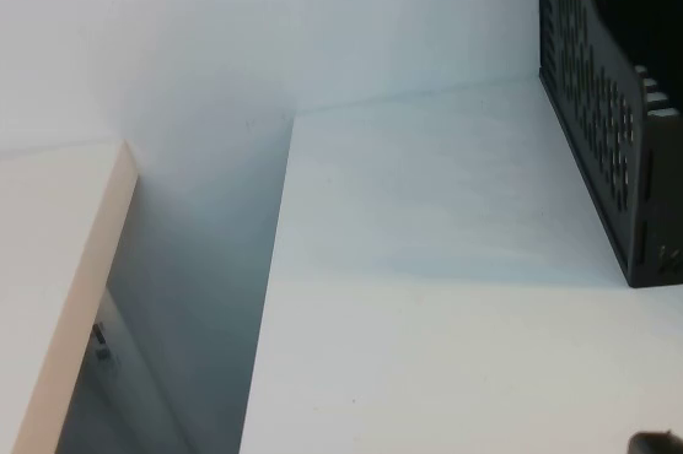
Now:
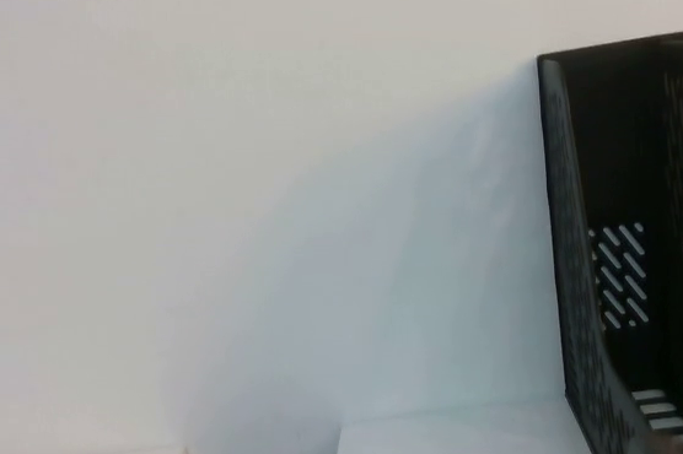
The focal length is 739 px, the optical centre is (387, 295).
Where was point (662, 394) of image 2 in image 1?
[645, 70]
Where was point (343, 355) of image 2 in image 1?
[290, 29]
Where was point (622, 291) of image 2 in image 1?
out of view
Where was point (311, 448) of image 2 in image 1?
[262, 140]
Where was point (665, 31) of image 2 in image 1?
out of view
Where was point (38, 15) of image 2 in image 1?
out of view
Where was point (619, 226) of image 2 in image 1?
out of view
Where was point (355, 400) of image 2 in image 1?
[307, 85]
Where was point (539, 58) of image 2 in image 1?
out of view
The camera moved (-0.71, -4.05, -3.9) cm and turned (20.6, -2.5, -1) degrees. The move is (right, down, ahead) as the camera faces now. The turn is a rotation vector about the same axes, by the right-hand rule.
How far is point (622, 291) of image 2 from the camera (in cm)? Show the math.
In image 1: out of view, so can't triangulate
Estimated depth ≈ 57.9 cm
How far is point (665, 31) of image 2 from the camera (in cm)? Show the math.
In image 1: out of view, so can't triangulate
Estimated depth ≈ 52.4 cm
